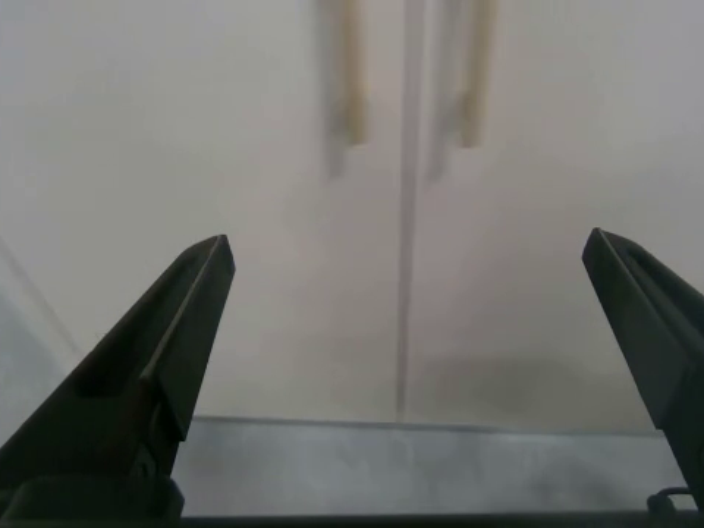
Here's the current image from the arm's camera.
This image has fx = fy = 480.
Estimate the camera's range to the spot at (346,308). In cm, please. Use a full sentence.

Measured from the camera, the spot at (346,308) is 51.4 centimetres away.

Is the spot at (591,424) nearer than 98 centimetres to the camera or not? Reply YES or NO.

YES.

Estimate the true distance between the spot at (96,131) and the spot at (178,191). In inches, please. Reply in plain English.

Straight-line distance, the spot at (96,131) to the spot at (178,191): 2.9 inches.

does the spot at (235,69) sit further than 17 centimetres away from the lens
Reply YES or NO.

YES.

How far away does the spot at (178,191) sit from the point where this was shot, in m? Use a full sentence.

The spot at (178,191) is at a depth of 0.420 metres.

